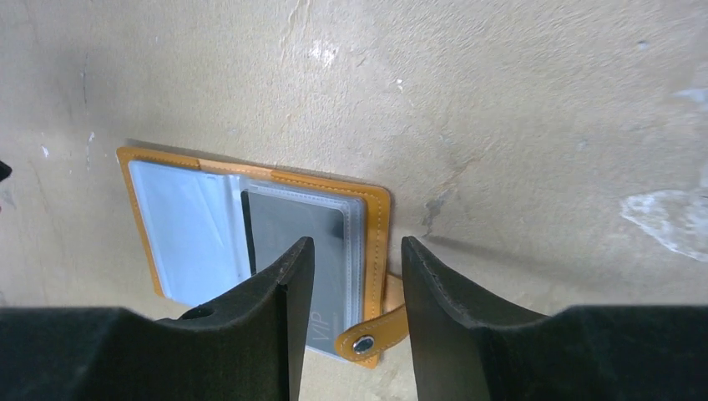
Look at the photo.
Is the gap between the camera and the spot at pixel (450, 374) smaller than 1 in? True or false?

False.

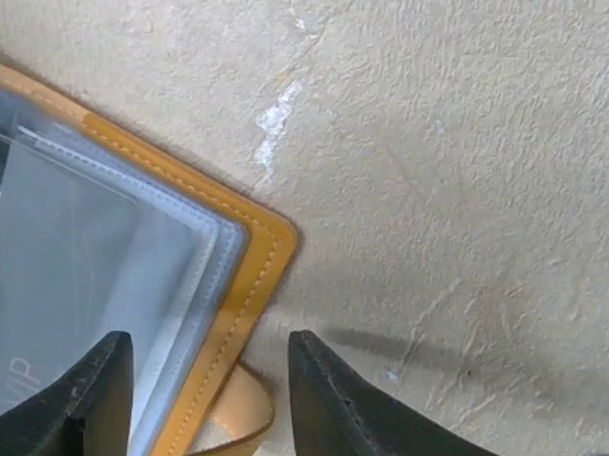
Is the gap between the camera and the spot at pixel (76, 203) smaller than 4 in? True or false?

False.

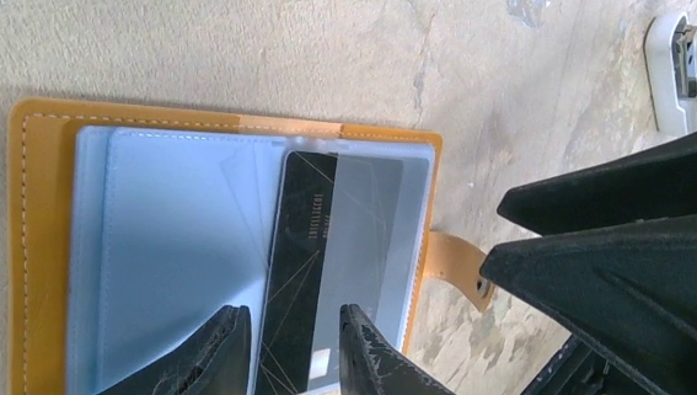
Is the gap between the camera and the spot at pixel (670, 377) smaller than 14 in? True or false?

True.

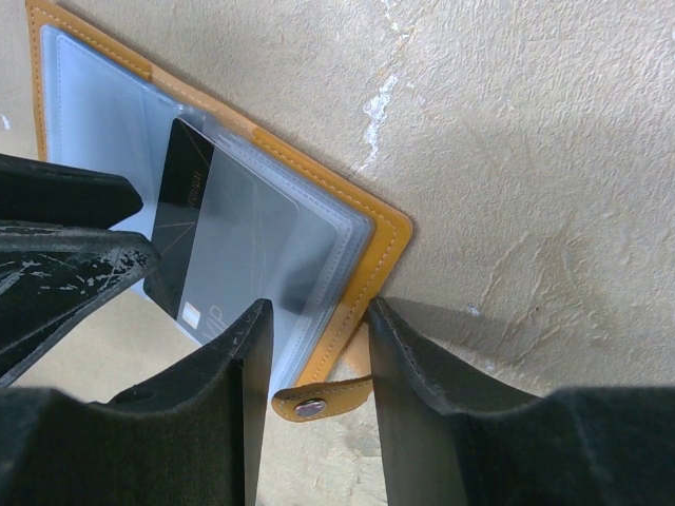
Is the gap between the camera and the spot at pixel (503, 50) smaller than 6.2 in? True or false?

True.

